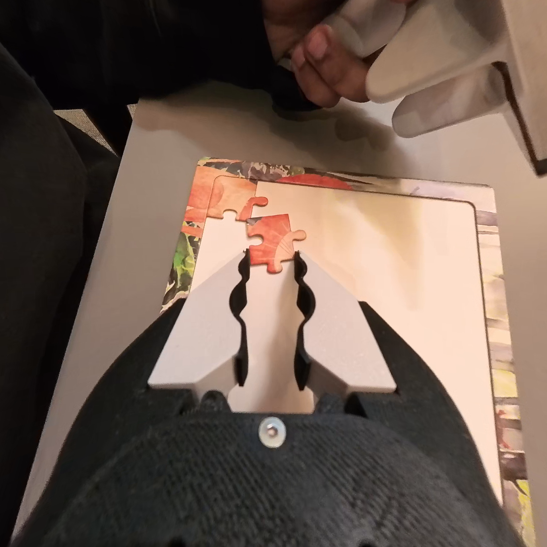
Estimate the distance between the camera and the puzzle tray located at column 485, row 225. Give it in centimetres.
15.9 centimetres
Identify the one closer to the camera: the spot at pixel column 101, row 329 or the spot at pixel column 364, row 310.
the spot at pixel column 364, row 310
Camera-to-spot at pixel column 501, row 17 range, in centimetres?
7.4 centimetres
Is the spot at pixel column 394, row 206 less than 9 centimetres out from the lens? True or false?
false
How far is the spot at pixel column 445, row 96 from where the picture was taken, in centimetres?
11.9 centimetres
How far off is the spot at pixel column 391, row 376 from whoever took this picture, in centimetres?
6.5 centimetres
